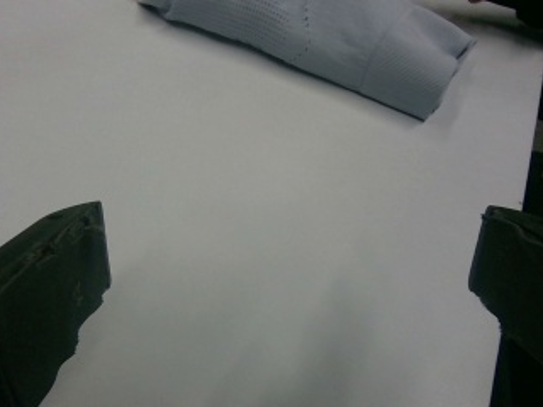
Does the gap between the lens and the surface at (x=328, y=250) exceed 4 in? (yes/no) yes
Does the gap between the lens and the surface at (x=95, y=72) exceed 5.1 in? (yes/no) yes
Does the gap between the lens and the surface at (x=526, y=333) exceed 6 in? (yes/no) no
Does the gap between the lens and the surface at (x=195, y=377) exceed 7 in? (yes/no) no
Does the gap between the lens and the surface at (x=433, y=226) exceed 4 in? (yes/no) yes
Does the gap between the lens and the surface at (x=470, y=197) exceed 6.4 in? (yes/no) yes
